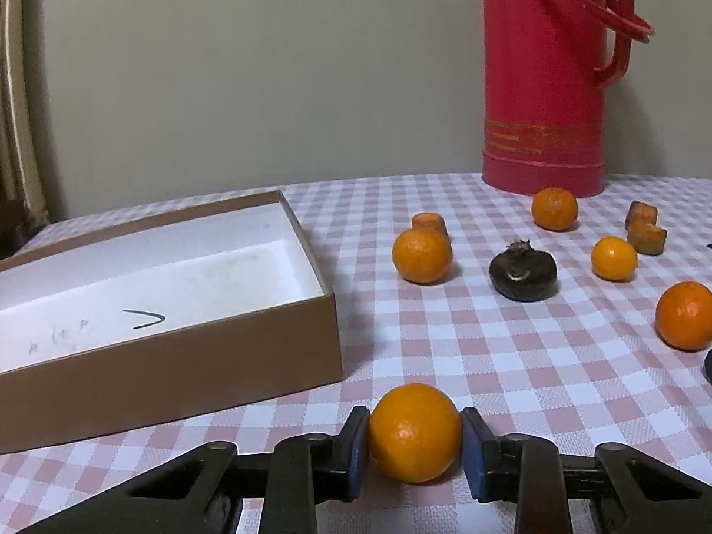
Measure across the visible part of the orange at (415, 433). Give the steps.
Actual size ≈ 3.4 cm
Edges: (415, 382), (415, 484)
Size in pixels = 484 − 382 = 102 px
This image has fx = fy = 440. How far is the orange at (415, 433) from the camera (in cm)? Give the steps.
Depth = focal length × actual size ÷ size in pixels = 440 × 3.4 ÷ 102 = 14.7 cm
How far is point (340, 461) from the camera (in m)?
0.104
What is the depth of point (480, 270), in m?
0.308
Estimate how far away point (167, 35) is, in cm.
46.6
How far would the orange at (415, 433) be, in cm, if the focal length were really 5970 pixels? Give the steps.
Depth = focal length × actual size ÷ size in pixels = 5970 × 3.4 ÷ 102 = 199.0 cm
